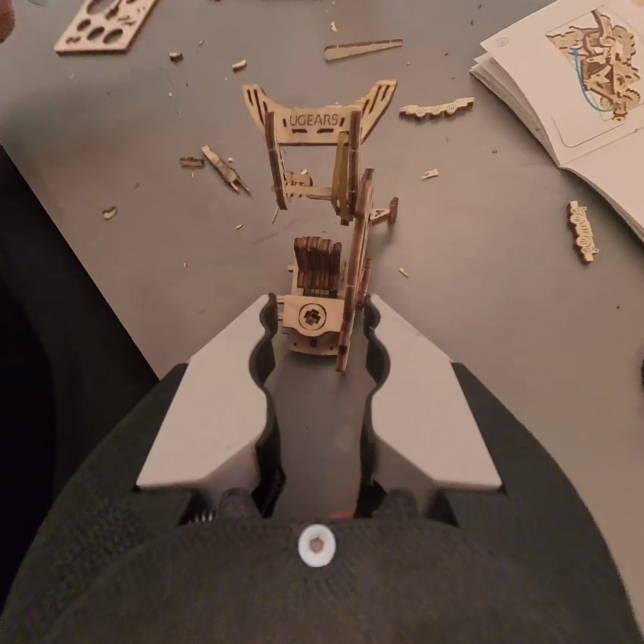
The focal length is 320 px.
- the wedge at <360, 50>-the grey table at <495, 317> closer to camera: The grey table.
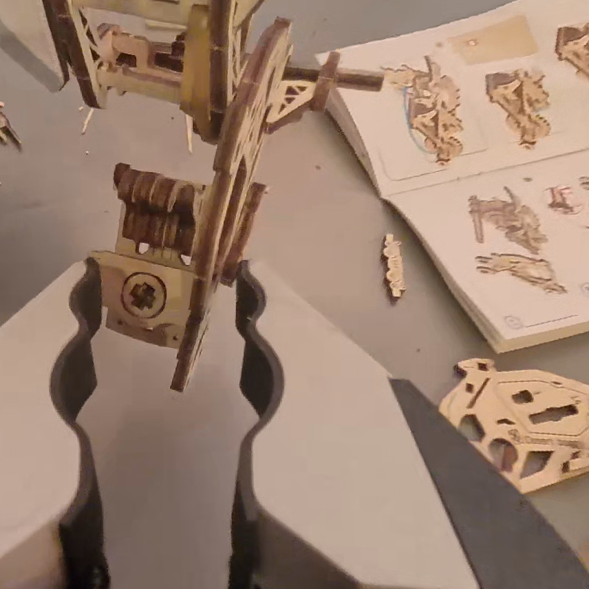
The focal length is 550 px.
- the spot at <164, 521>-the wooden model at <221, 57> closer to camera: The wooden model at <221, 57>.
